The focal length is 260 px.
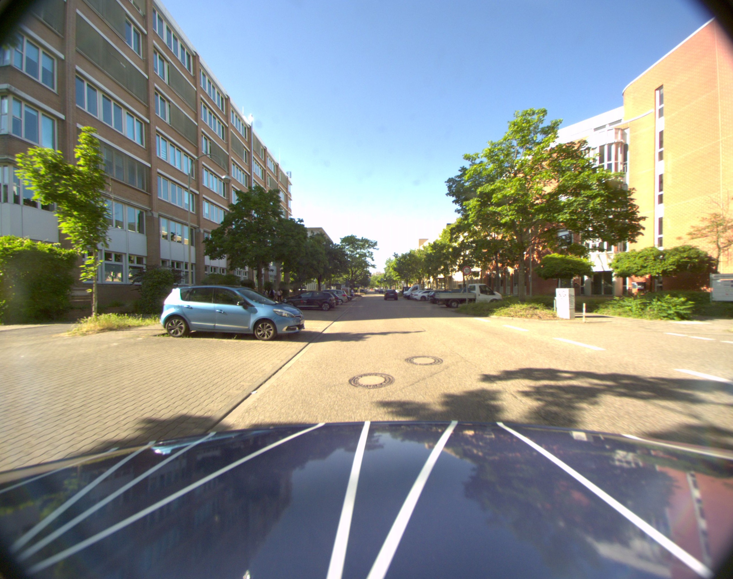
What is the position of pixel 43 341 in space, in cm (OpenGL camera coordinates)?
(-926, -140, -735)

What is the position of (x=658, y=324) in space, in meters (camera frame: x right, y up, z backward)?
(12.06, -1.35, -10.70)

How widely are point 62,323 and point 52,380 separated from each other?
1037 cm

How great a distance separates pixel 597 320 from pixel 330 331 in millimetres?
12209

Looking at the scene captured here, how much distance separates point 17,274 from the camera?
32.8 ft

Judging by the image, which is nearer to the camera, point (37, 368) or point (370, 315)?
point (37, 368)

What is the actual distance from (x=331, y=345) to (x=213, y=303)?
4648 mm

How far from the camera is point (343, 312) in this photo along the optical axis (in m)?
19.2

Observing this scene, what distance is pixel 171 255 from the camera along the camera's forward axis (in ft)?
72.6

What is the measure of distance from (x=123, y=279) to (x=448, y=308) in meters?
23.5

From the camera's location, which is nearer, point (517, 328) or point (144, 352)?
point (144, 352)

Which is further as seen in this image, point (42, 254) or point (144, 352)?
point (42, 254)

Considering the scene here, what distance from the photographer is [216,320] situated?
762 centimetres

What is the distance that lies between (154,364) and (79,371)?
110 cm

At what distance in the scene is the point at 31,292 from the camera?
405 inches

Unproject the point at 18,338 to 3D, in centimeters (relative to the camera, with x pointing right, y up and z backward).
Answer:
(-1059, -140, -780)

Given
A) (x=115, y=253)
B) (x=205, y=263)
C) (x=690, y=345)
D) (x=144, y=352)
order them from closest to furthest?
(x=144, y=352) → (x=690, y=345) → (x=115, y=253) → (x=205, y=263)

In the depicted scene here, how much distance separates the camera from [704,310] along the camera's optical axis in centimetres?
1320

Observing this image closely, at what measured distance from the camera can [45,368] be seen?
4953 mm

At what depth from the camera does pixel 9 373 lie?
4574 mm

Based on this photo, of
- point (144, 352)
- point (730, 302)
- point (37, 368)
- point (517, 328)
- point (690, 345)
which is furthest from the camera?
point (730, 302)

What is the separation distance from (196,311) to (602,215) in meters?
16.2

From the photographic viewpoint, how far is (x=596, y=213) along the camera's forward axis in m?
11.4
